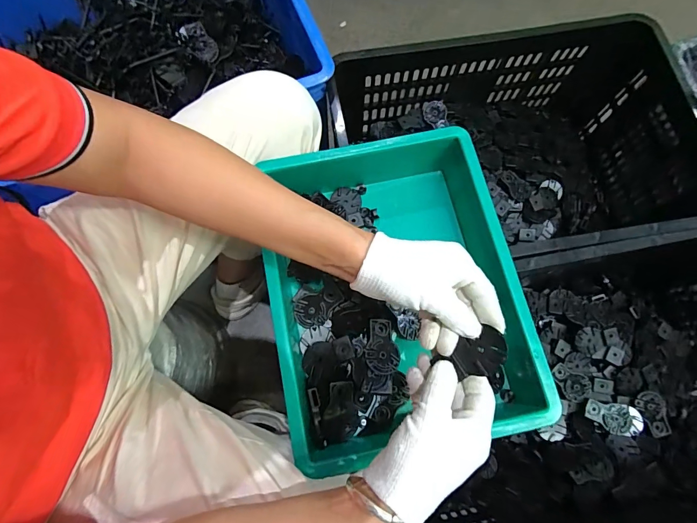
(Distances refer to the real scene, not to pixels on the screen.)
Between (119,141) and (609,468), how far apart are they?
0.699 m

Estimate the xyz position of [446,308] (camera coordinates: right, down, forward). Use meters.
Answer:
(0.079, 0.038, 0.303)

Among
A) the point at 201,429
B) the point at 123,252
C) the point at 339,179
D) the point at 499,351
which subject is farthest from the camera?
the point at 339,179

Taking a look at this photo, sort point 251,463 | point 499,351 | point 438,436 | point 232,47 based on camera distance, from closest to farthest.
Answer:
point 438,436 < point 499,351 < point 251,463 < point 232,47

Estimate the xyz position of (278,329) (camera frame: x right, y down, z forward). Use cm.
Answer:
(-7.3, 7.1, 39.3)

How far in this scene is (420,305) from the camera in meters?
0.296

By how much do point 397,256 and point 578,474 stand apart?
474mm

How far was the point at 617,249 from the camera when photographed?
0.496 metres

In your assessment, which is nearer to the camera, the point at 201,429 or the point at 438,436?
the point at 438,436

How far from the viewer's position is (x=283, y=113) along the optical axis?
0.447 metres

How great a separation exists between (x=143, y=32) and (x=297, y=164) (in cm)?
34.3

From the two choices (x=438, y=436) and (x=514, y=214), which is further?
(x=514, y=214)

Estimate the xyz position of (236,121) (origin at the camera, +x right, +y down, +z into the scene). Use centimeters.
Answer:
(-13.1, -16.5, 44.1)

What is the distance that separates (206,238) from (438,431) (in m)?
0.338

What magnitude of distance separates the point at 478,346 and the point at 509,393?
168mm

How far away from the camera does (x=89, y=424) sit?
1.198 ft

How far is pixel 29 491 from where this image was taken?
0.310m

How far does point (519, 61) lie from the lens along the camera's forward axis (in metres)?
0.640

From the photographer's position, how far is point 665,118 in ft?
2.001

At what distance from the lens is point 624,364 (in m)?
0.564

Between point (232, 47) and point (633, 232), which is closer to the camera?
point (633, 232)

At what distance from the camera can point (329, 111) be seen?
1.865 feet

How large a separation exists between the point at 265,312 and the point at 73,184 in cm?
51.9
